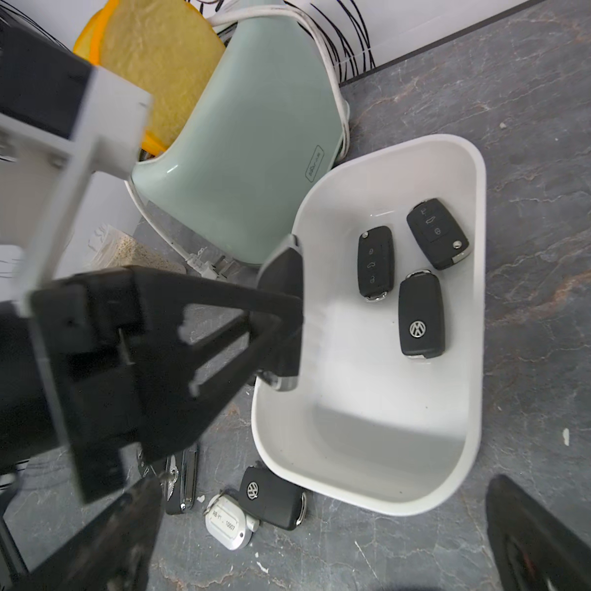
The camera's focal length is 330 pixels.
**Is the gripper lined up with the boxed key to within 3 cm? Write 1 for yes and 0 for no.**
0

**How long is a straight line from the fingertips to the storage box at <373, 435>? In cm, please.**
17.5 cm

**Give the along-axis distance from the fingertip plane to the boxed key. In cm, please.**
16.1 cm

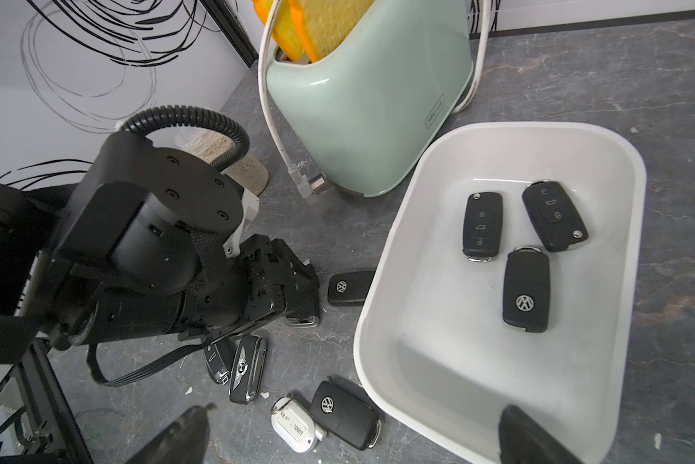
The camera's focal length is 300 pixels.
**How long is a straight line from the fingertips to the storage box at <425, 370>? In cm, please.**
18.9 cm

